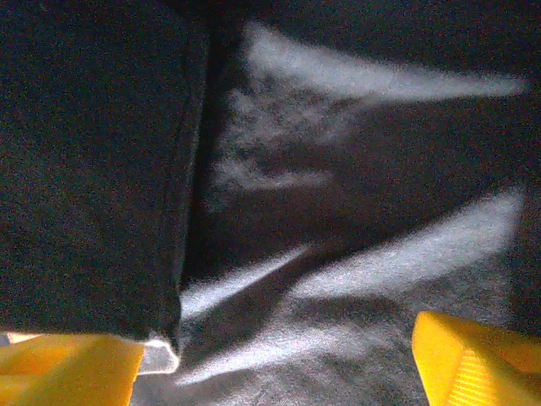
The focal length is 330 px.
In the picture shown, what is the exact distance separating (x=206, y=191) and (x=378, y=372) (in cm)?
12.7

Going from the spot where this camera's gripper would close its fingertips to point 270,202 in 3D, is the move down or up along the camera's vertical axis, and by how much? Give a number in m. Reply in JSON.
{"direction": "up", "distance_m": 0.037}

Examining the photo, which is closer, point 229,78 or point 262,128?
point 262,128

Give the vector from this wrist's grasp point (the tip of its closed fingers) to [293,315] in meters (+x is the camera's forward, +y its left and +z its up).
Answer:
(0.060, -0.009, -0.016)

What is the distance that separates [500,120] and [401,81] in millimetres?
49

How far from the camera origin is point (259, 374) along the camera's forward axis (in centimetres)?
15.3

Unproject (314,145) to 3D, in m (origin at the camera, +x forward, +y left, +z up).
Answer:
(0.176, -0.023, 0.033)

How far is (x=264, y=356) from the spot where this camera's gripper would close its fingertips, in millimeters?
71

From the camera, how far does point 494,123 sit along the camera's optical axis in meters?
0.142

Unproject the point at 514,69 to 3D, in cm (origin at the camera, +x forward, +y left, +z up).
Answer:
(14.6, -10.8, 6.1)

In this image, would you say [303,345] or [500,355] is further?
[303,345]

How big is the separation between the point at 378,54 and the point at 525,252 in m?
0.118

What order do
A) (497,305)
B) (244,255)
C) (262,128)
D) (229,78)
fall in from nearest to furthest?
(497,305), (244,255), (262,128), (229,78)

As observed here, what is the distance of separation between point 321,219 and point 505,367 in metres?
0.103

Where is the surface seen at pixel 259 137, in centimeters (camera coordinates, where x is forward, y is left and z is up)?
(19.3, 0.7, 4.0)

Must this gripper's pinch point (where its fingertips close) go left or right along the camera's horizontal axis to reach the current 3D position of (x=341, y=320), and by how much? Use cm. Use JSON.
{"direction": "right", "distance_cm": 2.9}

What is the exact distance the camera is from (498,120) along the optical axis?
142 mm

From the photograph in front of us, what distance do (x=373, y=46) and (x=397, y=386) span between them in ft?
0.540

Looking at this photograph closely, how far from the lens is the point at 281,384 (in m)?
0.148

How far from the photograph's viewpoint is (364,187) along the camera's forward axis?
6.19 inches

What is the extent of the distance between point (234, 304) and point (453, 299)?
0.099 m

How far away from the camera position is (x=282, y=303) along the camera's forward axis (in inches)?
6.17

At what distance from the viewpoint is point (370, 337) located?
137mm

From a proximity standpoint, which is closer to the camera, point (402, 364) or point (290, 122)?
point (402, 364)

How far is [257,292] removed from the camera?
163 millimetres

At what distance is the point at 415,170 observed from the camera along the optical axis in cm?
15.0

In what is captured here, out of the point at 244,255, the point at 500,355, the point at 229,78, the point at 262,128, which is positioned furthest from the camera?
the point at 229,78
